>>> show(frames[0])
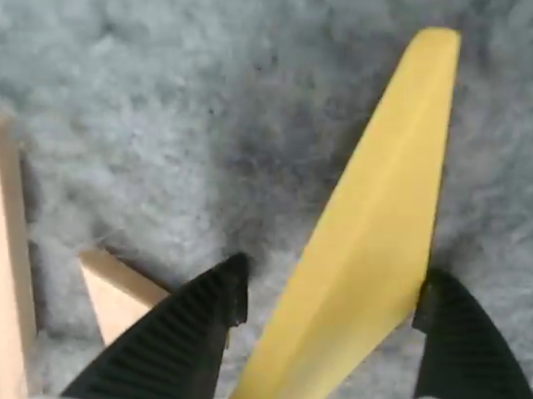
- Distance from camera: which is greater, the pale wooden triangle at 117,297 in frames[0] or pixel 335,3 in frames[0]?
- The pale wooden triangle at 117,297 in frames[0].
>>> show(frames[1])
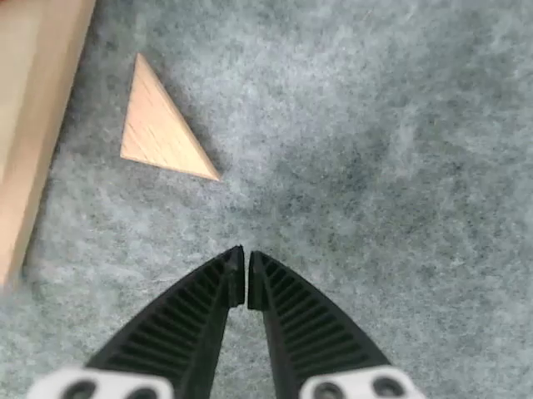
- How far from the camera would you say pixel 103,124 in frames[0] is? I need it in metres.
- About 0.098 metres.
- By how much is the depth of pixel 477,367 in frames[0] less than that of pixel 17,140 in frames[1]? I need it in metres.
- 0.045 metres.
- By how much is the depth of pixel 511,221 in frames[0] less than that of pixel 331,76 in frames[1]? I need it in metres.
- 0.028 metres.
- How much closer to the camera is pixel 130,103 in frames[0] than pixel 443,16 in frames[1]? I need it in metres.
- 0.033 metres.
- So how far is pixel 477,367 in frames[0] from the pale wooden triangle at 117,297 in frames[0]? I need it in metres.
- About 0.084 metres.
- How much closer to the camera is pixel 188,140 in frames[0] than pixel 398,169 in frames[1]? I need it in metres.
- 0.038 metres.
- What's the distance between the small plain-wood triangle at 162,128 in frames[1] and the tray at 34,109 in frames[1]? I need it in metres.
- About 0.042 metres.
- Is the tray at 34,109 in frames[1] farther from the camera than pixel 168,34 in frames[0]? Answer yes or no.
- Yes.
